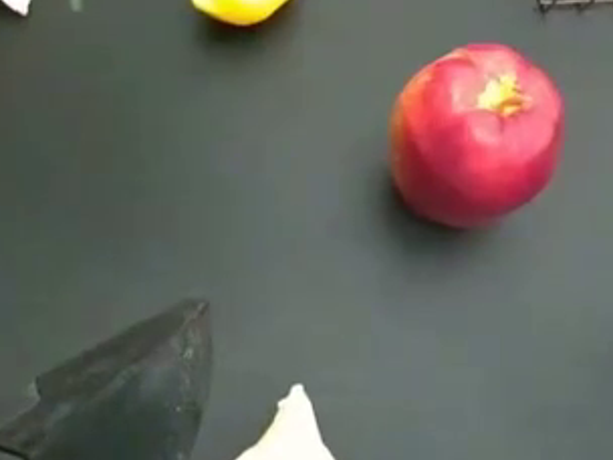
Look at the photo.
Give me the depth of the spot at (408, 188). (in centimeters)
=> Depth: 29.9 centimeters.
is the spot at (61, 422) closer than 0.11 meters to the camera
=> Yes.
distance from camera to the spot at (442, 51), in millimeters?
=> Depth: 373 millimeters.
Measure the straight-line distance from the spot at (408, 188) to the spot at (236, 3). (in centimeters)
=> I'd say 13.5 centimeters.
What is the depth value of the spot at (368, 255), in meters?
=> Close to 0.327 meters.
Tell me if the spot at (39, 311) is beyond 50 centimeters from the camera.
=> No.
